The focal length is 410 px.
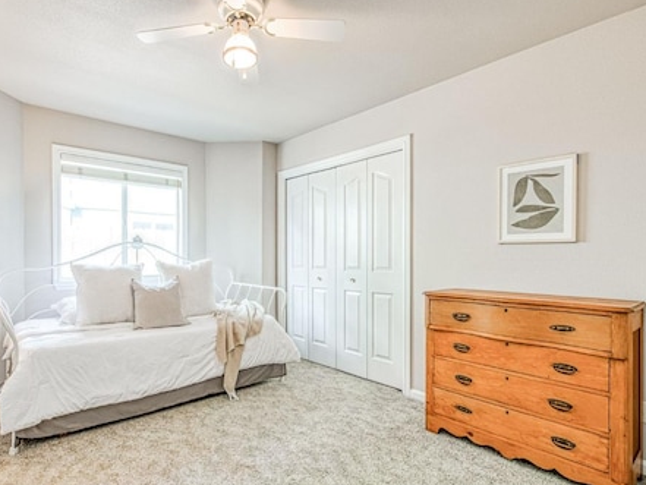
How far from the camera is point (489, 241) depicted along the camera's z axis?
2884 mm

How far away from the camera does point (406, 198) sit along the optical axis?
3356 millimetres

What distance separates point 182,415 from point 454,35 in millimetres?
2963

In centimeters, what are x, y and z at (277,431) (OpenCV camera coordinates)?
(-30, 120, 257)

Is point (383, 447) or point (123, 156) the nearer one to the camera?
point (383, 447)

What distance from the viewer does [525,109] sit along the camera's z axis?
2.72 meters

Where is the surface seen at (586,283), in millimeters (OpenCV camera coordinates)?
(1445, 232, 2481)

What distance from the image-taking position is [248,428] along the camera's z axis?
8.49ft

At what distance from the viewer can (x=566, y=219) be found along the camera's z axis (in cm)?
254

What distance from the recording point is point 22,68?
102 inches

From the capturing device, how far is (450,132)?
3102 mm

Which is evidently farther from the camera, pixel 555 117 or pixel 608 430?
pixel 555 117

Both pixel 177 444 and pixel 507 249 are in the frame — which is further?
pixel 507 249

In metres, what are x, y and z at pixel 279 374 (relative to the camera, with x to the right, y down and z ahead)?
(-0.40, 1.15, 3.54)

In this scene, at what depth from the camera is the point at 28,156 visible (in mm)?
3296

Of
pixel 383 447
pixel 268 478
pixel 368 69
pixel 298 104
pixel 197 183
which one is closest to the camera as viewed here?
pixel 268 478

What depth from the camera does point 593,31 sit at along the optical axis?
2446 mm

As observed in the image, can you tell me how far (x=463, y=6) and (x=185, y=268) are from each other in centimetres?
277

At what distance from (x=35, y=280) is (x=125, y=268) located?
92 cm

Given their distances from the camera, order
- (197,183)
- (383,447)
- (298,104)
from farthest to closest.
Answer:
(197,183)
(298,104)
(383,447)

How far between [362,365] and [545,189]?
2.08 meters

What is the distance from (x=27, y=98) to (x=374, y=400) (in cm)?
374

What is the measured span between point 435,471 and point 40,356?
229cm
